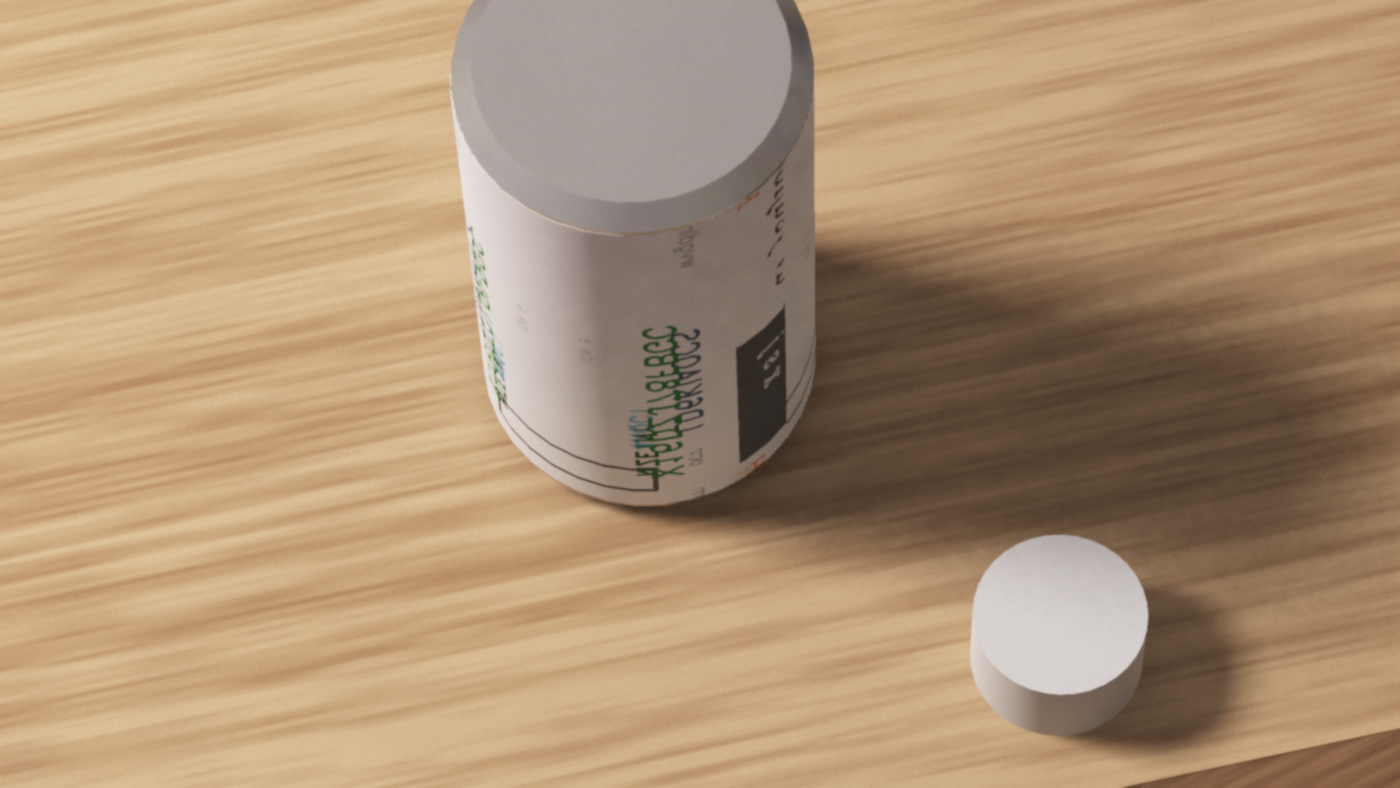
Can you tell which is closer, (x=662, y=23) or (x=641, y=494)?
(x=662, y=23)

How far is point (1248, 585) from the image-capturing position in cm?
110.3

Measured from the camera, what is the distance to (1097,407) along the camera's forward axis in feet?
3.68

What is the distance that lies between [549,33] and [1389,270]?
8.05 inches

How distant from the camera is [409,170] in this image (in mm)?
1149

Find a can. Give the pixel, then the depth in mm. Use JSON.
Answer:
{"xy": [640, 234], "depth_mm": 1008}

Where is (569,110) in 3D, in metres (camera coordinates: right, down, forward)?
(-0.023, -0.051, 1.014)

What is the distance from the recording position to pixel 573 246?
1016 mm

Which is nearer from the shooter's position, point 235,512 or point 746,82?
point 746,82

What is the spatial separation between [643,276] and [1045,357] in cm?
13.2

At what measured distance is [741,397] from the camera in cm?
107.9

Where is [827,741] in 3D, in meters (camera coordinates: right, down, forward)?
(0.025, 0.067, 1.090)

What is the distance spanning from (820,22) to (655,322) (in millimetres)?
143

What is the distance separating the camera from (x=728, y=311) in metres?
1.04

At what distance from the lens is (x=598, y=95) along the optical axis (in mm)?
1015

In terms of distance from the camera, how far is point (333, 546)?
111.1cm

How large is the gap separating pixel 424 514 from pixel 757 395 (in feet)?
0.25

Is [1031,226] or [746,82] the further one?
[1031,226]
